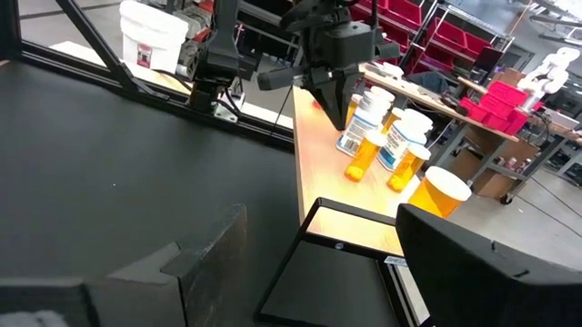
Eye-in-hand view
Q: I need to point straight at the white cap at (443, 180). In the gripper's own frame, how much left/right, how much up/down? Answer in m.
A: Right 0.140 m, down 0.062 m.
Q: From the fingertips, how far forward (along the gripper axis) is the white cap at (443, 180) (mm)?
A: 174 mm.
